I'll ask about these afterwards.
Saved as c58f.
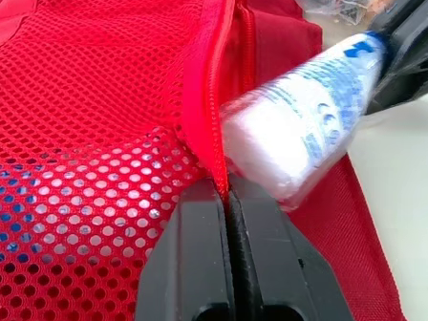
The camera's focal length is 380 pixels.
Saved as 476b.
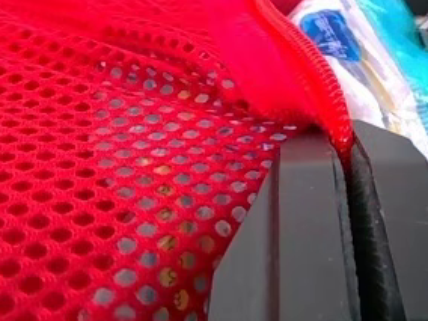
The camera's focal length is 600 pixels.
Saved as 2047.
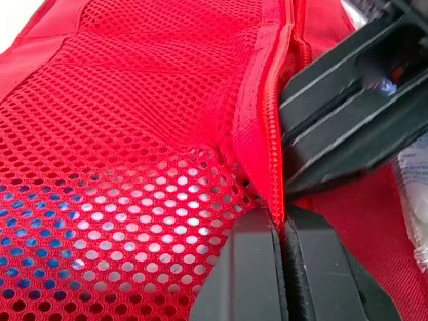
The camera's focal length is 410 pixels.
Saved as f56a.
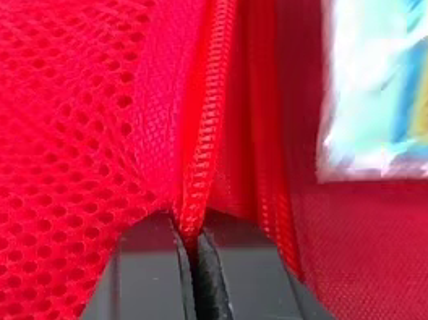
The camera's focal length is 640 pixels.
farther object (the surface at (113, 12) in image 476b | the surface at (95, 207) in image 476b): the surface at (113, 12) in image 476b
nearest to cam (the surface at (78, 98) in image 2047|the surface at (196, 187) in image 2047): the surface at (196, 187) in image 2047
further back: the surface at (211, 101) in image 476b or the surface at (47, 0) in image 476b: the surface at (47, 0) in image 476b
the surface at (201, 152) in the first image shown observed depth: 10 cm
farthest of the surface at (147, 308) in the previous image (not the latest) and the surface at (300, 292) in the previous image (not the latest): the surface at (147, 308) in the previous image (not the latest)
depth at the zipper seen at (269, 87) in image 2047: 12 cm
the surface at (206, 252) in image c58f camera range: 6 cm
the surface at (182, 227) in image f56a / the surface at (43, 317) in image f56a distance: 4 cm
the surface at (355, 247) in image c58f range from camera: 13 cm
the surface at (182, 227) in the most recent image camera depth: 9 cm
